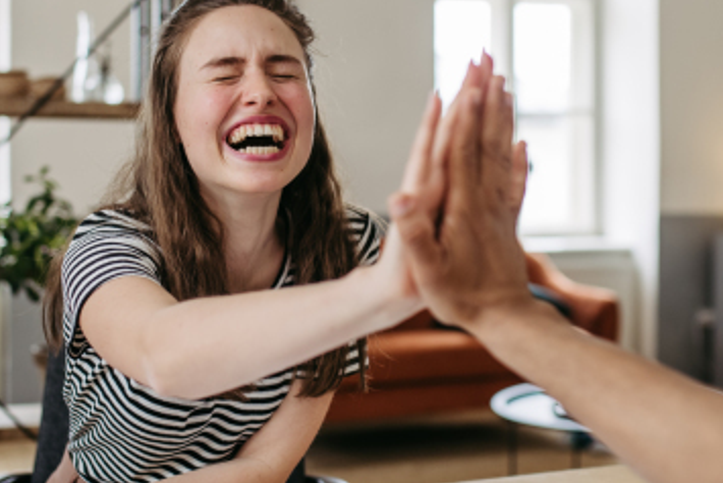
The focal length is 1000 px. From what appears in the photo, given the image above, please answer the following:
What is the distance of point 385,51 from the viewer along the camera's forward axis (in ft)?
16.4

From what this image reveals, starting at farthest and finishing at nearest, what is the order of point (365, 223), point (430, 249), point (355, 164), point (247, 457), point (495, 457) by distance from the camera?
point (355, 164)
point (495, 457)
point (365, 223)
point (247, 457)
point (430, 249)

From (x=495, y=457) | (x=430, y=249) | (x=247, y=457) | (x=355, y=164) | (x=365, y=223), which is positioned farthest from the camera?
(x=355, y=164)

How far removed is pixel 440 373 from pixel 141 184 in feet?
8.93

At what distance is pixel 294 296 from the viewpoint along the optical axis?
95cm

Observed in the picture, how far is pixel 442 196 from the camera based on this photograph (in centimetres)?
83

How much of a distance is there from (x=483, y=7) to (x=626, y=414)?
16.7 feet

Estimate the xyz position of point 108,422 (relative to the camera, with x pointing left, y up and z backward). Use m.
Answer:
(0.35, -0.25, -1.40)

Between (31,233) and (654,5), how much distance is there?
143 inches

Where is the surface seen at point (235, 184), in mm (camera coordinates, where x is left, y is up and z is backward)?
(168, 77, -1341)

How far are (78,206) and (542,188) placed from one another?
2.64 m

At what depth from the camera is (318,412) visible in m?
1.44

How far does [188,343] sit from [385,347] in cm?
310

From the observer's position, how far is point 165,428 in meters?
1.36

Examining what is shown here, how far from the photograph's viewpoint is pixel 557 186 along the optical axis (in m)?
5.82

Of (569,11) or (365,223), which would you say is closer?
(365,223)

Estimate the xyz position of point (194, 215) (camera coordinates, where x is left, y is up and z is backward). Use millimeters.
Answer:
(237, 38, -1434)

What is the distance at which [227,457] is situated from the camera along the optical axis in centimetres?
142

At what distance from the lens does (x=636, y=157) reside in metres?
5.54

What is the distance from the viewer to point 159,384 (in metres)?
1.02

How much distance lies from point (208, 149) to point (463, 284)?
0.64 m

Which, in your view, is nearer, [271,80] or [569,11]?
[271,80]

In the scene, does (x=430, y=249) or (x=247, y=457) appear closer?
(x=430, y=249)
